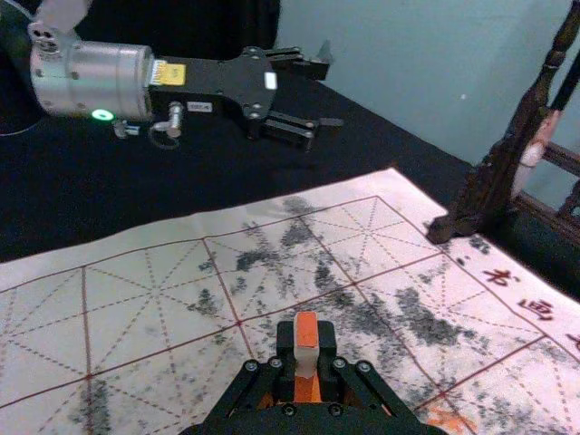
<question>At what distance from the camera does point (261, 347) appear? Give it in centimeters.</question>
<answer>~24.0 centimeters</answer>
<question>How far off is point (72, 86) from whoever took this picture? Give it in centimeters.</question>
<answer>~24.6 centimeters</answer>
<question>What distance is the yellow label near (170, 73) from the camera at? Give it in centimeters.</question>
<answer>~26.8 centimeters</answer>
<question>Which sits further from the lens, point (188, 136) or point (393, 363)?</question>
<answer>Point (188, 136)</answer>
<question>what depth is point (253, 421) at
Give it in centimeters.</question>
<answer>~9.6 centimeters</answer>
